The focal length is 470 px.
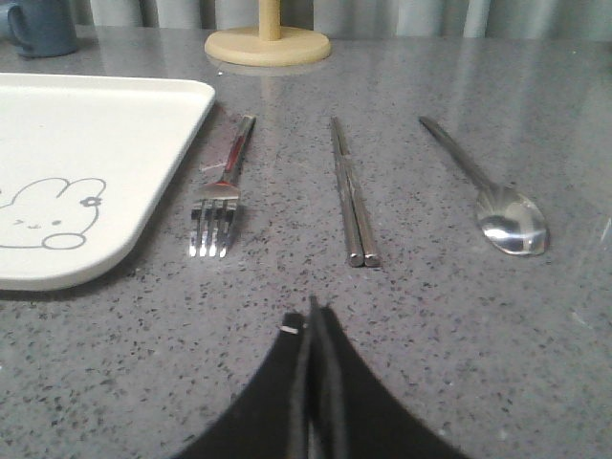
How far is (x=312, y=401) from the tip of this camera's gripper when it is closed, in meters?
0.024

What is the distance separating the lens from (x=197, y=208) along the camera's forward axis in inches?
9.70

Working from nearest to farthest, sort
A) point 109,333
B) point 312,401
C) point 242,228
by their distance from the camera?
point 312,401 < point 109,333 < point 242,228

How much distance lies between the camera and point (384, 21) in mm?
655

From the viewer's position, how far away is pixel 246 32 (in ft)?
1.940

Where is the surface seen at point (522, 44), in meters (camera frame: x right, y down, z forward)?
(0.282, -0.224, 0.611)

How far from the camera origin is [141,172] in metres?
0.299

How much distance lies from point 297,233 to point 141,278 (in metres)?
0.081

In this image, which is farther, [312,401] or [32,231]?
[32,231]

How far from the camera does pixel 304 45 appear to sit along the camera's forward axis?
1.798ft

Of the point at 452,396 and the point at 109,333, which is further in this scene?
the point at 109,333

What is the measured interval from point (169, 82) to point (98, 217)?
0.652 ft

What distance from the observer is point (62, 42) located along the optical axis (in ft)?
1.728

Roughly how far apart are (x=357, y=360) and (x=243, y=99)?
0.366 m

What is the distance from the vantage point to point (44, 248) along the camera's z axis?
0.765 feet

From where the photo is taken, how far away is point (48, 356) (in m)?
0.180

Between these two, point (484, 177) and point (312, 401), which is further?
point (484, 177)

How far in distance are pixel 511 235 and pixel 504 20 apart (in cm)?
51.5

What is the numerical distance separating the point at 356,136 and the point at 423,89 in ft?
0.444

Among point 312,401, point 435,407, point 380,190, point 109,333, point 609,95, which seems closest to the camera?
point 312,401

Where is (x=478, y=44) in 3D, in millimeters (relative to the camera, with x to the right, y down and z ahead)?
(224, -222, 607)

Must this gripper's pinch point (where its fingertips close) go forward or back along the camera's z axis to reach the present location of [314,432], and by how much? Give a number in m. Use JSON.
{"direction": "back", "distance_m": 0.019}

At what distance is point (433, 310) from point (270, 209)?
10.9 centimetres

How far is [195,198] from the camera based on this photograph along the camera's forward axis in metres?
0.254

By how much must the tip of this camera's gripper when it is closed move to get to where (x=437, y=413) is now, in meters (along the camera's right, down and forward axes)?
(0.043, 0.035, 0.046)

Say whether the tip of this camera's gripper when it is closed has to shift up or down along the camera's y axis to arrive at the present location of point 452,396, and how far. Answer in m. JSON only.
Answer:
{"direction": "down", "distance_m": 0.031}

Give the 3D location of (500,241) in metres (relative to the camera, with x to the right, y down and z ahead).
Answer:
(0.103, 0.012, 0.246)
